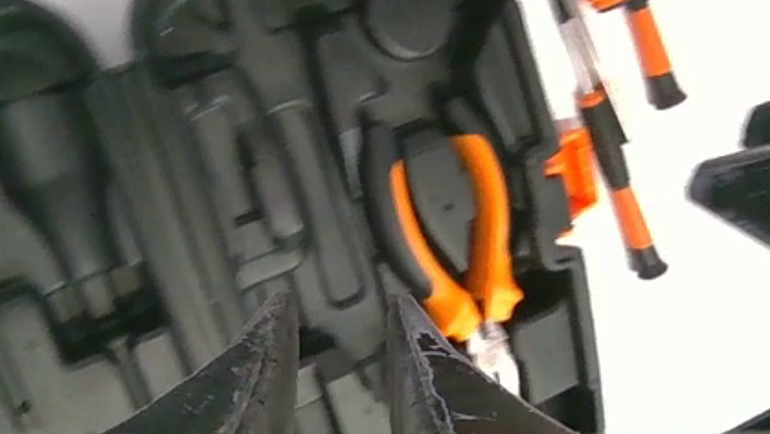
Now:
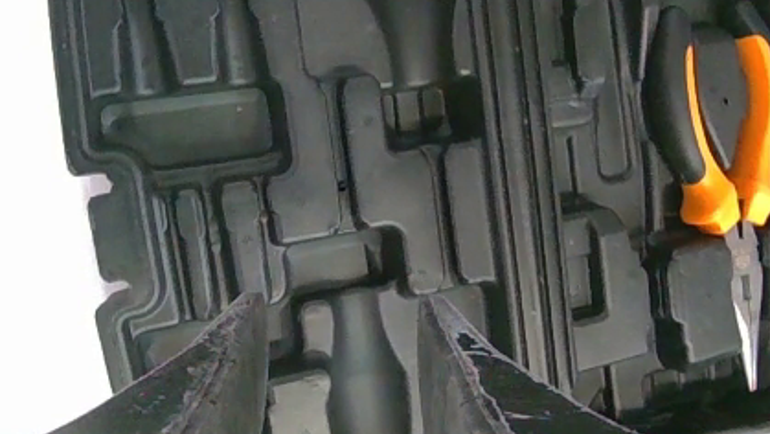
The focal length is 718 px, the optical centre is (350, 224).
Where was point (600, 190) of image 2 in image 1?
[332, 320]
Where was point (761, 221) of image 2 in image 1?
[506, 316]
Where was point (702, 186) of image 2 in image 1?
[435, 299]
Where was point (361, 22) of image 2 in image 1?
[8, 229]
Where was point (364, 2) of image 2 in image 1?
[9, 205]
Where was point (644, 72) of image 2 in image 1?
[360, 191]
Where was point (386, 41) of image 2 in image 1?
[46, 239]
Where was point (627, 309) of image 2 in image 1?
out of view
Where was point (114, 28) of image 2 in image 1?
out of view
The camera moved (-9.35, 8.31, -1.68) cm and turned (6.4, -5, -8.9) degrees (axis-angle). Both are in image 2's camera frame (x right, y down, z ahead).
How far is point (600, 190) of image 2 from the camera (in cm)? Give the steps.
In image 1: (332, 320)
Lens distortion: small
With the camera's turn undone = (332, 320) rotated by (-6.4, 5, 8.9) degrees = (374, 404)
Shift in x = 374 - 600 = -226 px
Pixels from centre = 374 - 350 = 24 px
Depth = (focal length * move right - pixels from centre * move ahead) / shift = (718 * (-9.35) - 24 * (-1.68)) / (-226) = (-6713.3 - (-40.32)) / (-226) = -6672.98 / (-226) = 29.5 cm
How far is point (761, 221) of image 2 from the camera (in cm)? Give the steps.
In image 1: (506, 316)
Lens distortion: small
With the camera's turn undone = (506, 316) rotated by (-6.4, 5, 8.9) degrees = (554, 431)
Shift in y = 431 - 221 = 210 px
Pixels from centre = 431 - 224 = 207 px
Depth = (focal length * move down - pixels from centre * move ahead) / shift = (718 * 8.31 - 207 * (-1.68)) / 210 = (5966.58 - (-347.76)) / 210 = 6314.34 / 210 = 30.1 cm
